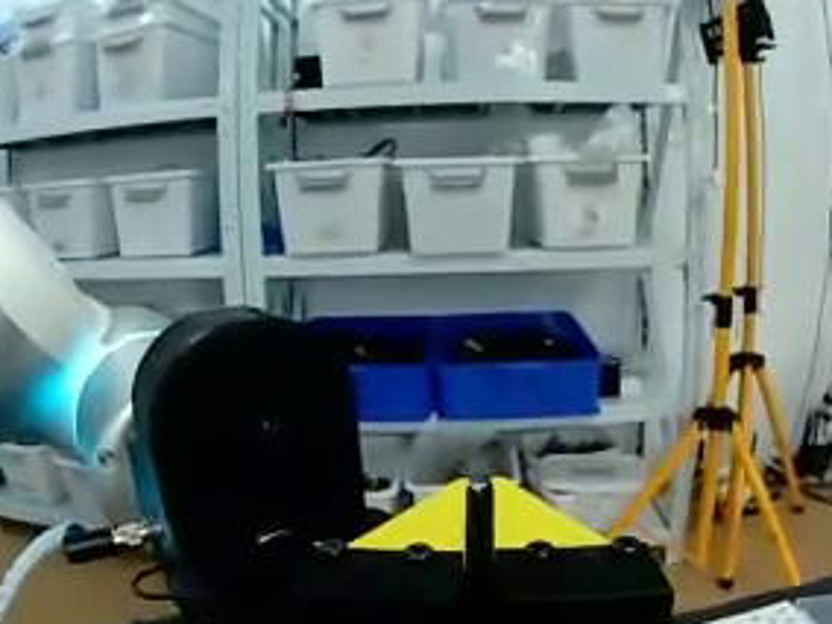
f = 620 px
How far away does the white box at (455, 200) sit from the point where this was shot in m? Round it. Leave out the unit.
1.4
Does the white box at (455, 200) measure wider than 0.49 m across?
no
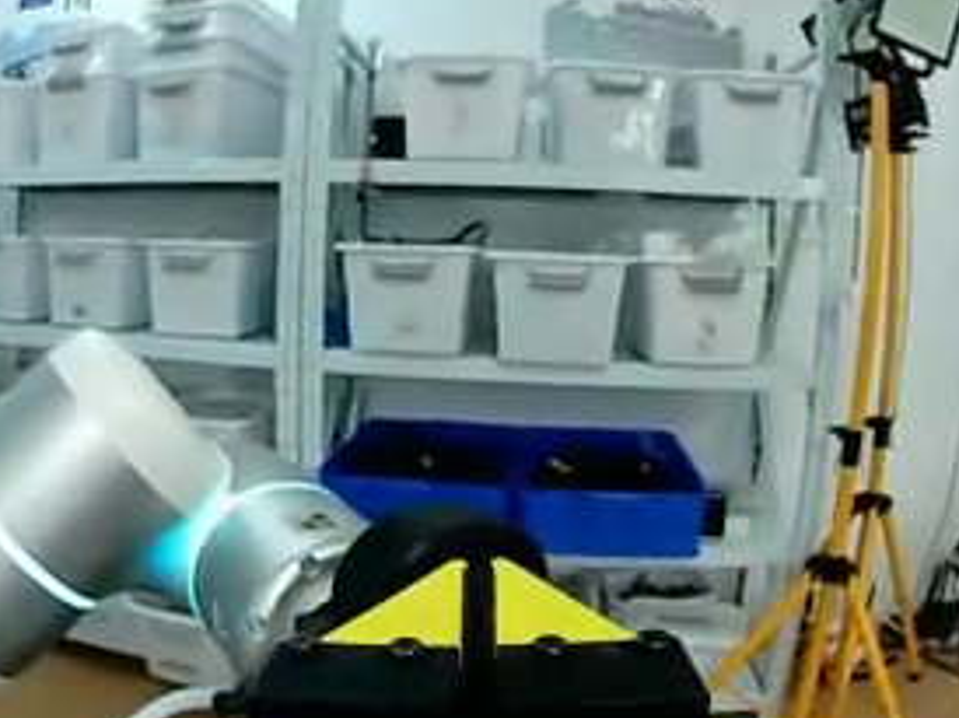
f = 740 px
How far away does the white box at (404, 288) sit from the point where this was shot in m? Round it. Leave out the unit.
1.5
